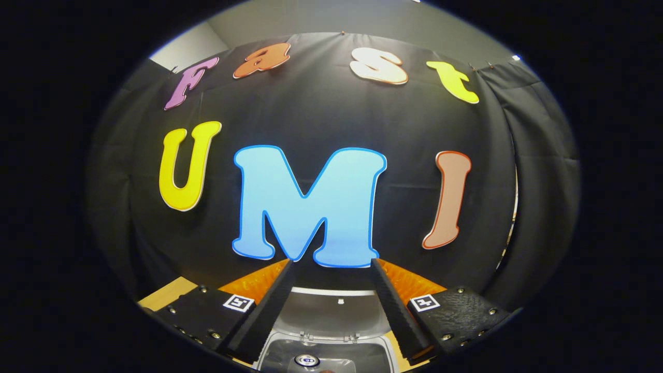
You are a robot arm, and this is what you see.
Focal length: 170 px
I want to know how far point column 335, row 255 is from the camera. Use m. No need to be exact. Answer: Its depth is about 0.33 meters.
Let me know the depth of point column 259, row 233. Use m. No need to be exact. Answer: 0.33 meters, roughly.
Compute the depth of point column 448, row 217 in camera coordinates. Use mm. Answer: 357 millimeters, roughly.
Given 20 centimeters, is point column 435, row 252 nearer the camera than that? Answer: no
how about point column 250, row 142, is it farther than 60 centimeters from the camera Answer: no
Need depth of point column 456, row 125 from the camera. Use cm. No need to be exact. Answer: Approximately 34 centimeters.
